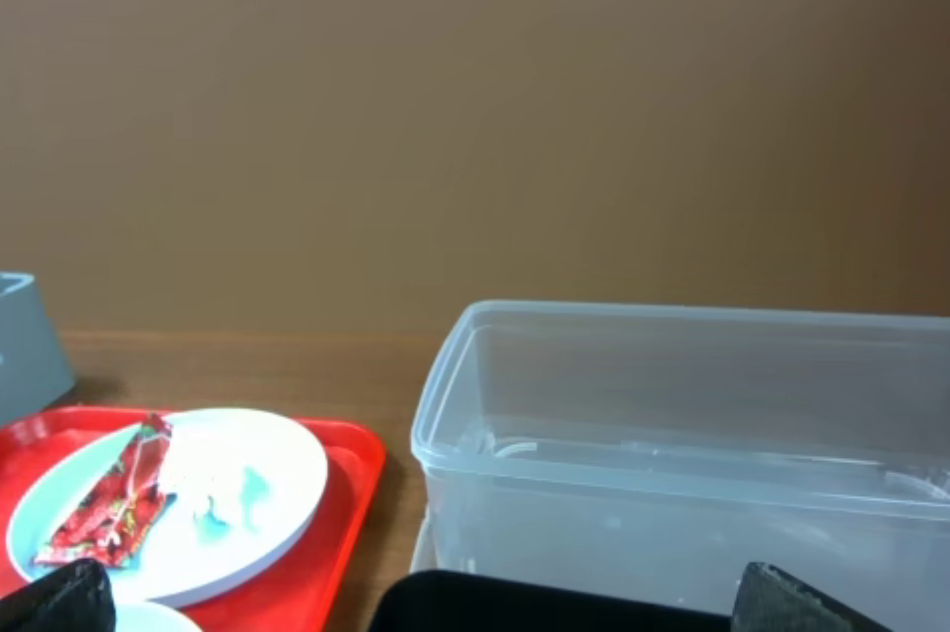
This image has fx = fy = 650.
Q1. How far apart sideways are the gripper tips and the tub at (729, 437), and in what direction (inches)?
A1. 7.9 to the right

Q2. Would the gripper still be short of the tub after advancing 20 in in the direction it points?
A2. no

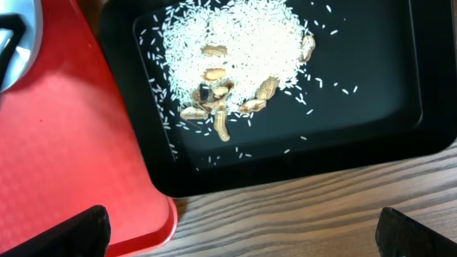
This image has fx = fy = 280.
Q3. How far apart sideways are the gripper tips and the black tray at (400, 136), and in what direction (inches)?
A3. 5.8 to the right

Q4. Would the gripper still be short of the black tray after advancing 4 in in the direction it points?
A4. yes

